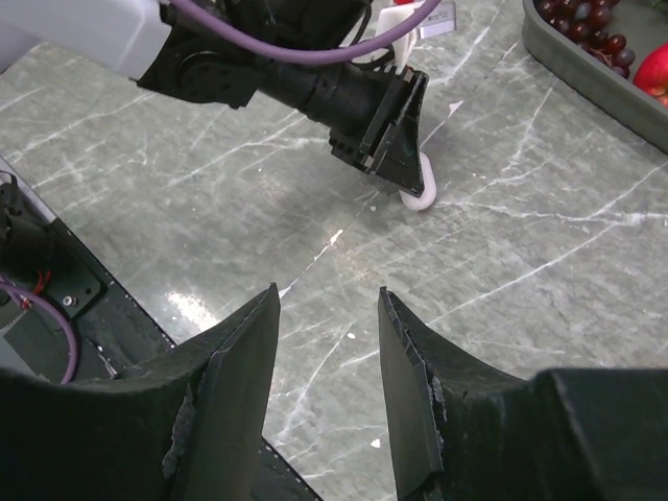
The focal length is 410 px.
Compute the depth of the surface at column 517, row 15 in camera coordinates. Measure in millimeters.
517
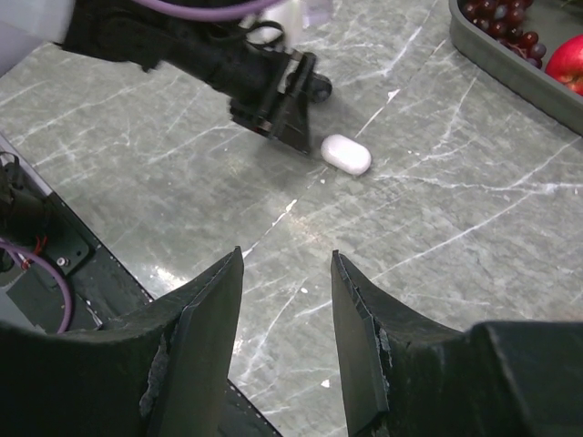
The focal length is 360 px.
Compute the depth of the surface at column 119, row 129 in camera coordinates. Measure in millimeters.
522
